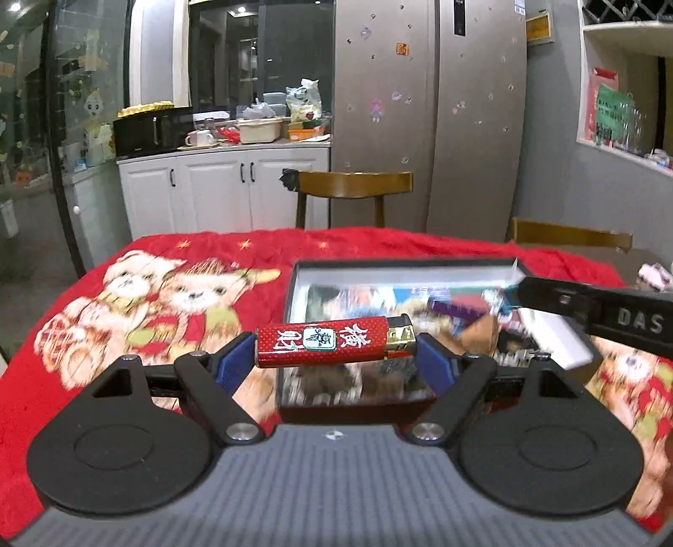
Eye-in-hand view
how long is the red lighter at pixel (365, 338) actually, not in the image
Give it in inches. A rough figure will do. -> 3 in
Quick check: the red lighter at pixel (365, 338) wider than 0.4 in? True or false? -> true
Need depth of the red lighter at pixel (365, 338) from the camera. Give it in inches. A rough figure will do. -> 6 in
